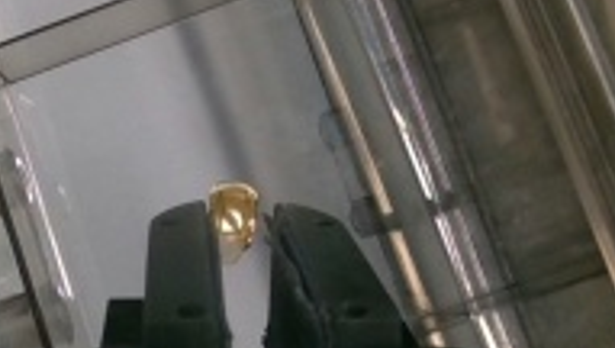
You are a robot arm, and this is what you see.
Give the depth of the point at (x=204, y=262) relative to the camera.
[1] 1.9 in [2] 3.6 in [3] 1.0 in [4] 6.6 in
2
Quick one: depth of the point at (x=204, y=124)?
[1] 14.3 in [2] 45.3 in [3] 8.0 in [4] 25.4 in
3
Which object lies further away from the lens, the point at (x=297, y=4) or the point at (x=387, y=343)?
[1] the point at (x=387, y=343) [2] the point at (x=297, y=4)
2
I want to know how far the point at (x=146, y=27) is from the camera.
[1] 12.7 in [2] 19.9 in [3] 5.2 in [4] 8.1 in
4
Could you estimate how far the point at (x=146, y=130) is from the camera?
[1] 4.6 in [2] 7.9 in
2
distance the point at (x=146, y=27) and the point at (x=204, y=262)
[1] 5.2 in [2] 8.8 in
1
